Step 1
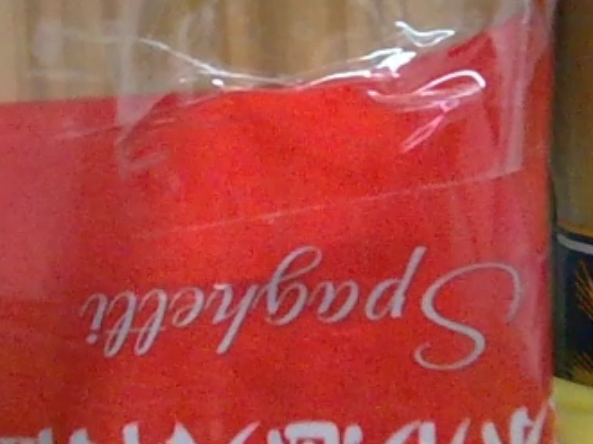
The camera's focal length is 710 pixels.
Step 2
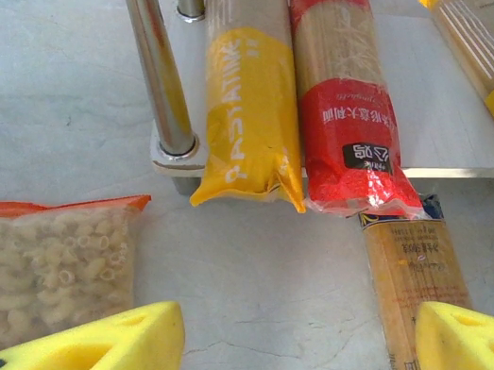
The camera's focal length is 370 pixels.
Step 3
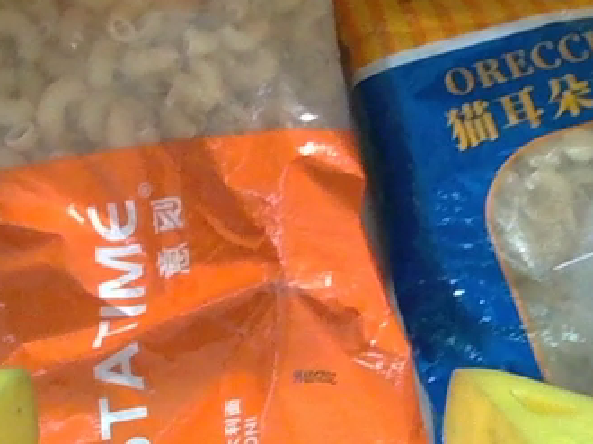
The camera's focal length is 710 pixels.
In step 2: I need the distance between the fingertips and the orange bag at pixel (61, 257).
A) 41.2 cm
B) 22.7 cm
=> B
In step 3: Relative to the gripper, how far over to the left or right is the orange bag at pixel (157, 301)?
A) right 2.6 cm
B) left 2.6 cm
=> B
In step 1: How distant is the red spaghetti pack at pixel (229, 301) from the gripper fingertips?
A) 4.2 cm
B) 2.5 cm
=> A
